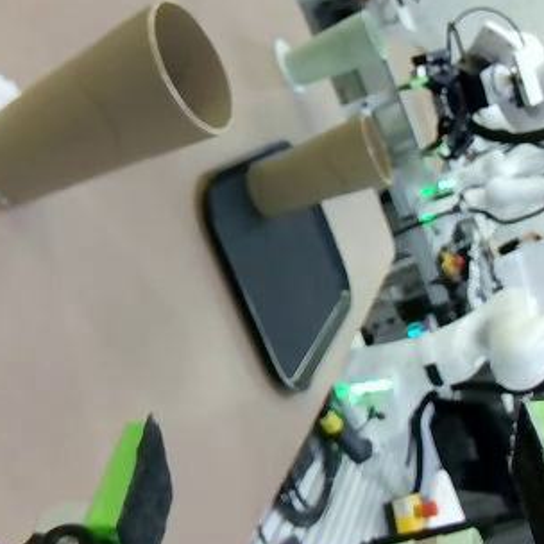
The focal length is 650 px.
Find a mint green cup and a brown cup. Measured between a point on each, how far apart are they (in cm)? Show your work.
Mint green cup: pixel (351, 45), depth ~ 101.9 cm
Brown cup: pixel (144, 92), depth ~ 33.7 cm
Offset across the image ~ 25.2 cm
Depth offset = 101.9 - 33.7 = 68.2 cm
Distance = sqrt(offset across the image**2 + depth offset**2) = sqrt(25.2**2 + 68.2**2) = 72.7 cm
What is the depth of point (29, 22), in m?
0.494
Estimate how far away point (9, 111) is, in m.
0.387
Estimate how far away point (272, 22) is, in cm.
110.8
